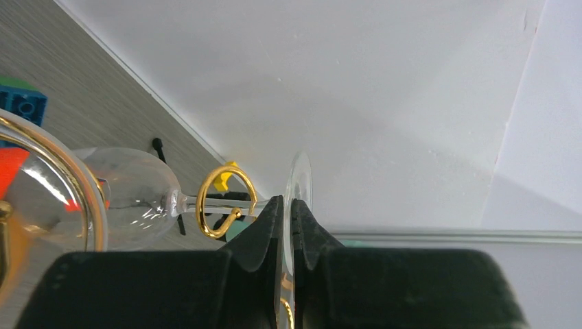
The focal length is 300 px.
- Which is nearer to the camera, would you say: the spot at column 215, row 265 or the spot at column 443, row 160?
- The spot at column 215, row 265
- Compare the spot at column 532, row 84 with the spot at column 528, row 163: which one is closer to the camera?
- The spot at column 532, row 84
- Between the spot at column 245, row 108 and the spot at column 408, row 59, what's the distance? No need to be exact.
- About 30 cm
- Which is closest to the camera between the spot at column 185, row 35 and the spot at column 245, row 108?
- The spot at column 185, row 35
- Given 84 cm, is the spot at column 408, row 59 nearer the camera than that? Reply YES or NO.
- YES
